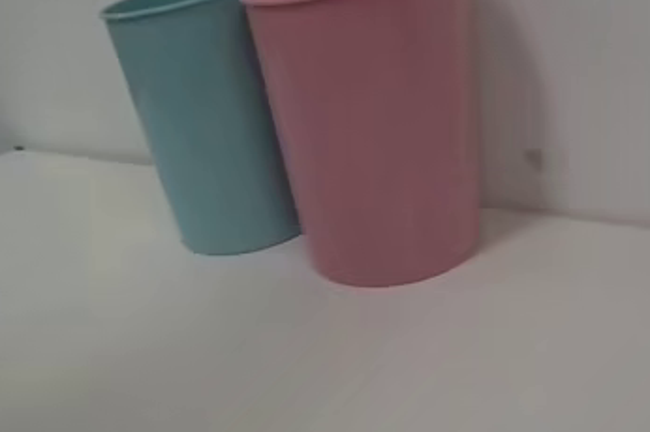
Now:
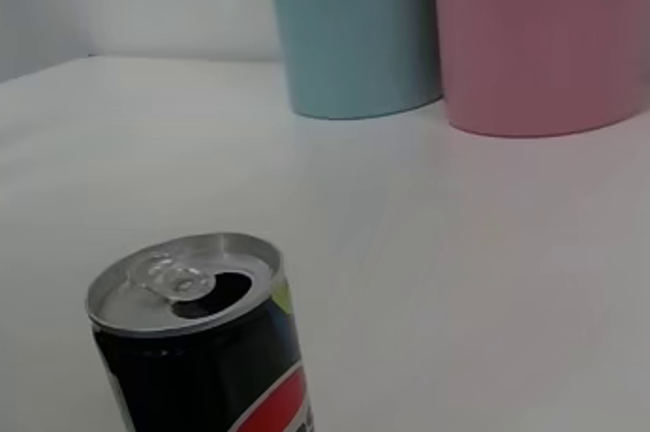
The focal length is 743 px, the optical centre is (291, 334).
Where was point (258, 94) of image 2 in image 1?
[154, 214]
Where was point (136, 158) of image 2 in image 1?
[30, 303]
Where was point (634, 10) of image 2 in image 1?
[456, 174]
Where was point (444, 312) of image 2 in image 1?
out of view
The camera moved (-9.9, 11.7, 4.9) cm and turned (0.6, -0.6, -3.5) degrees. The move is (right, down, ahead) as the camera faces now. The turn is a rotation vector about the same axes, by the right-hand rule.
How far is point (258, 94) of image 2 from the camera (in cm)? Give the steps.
In image 1: (154, 214)
Lens distortion: small
Without the rotation = (154, 214) rotated by (-0.6, 0.6, 3.5) degrees = (170, 214)
Parallax in y = 214 - 94 = 120 px
Pixels from centre = 214 - 334 = -120 px
Depth = (focal length * move down - pixels from centre * move ahead) / parallax = (743 * 11.7 - (-120) * 4.9) / 120 = (8693.1 - (-588)) / 120 = 9281.1 / 120 = 77.3 cm
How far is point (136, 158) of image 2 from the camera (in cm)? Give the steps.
In image 1: (30, 303)
Lens distortion: small
Without the rotation = (30, 303) rotated by (-0.6, 0.6, 3.5) degrees = (41, 295)
Parallax in y = 295 - 158 = 137 px
Pixels from centre = 295 - 334 = -39 px
Depth = (focal length * move down - pixels from centre * move ahead) / parallax = (743 * 11.7 - (-39) * 4.9) / 137 = (8693.1 - (-191.1)) / 137 = 8884.2 / 137 = 64.8 cm
